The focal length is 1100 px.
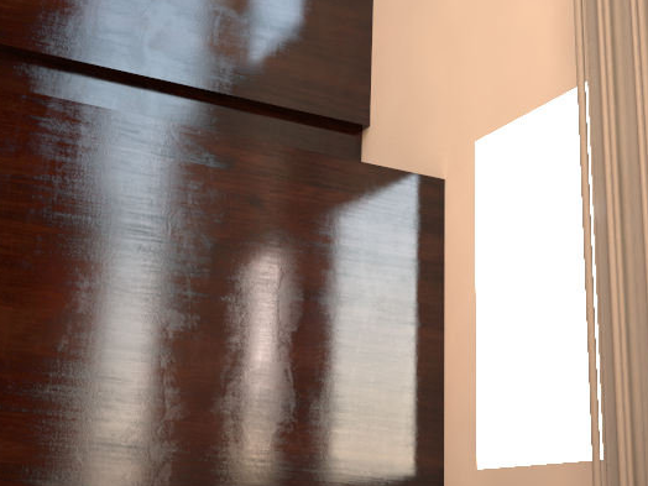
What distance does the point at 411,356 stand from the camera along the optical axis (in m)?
3.84

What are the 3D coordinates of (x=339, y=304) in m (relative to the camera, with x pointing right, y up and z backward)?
(0.05, -0.21, -3.76)

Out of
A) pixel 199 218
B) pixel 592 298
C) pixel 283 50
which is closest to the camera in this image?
pixel 592 298

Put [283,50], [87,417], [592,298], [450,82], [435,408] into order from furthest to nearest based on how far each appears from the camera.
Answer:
[283,50]
[450,82]
[435,408]
[87,417]
[592,298]

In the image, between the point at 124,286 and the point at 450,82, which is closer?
the point at 124,286

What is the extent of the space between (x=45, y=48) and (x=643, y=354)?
2.45 metres

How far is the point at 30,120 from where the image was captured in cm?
341

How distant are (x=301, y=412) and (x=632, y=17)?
1590 millimetres

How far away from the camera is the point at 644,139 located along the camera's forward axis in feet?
9.82

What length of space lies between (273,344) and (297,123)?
4.31 feet

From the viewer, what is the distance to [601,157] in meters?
3.22

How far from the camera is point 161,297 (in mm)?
3477

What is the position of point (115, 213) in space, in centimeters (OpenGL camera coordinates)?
(-67, 9, -347)

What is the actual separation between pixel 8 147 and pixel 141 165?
1.43ft

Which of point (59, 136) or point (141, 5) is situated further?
point (141, 5)

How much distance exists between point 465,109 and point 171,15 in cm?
127

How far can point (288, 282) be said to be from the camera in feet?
12.1

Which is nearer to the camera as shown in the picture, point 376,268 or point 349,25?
point 376,268

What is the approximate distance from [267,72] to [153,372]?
1.61 m

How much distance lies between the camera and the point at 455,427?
3.78 metres

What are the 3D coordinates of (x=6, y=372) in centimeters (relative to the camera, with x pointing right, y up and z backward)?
(-93, -38, -321)

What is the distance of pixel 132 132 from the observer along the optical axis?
11.7 ft

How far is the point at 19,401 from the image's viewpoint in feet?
10.5
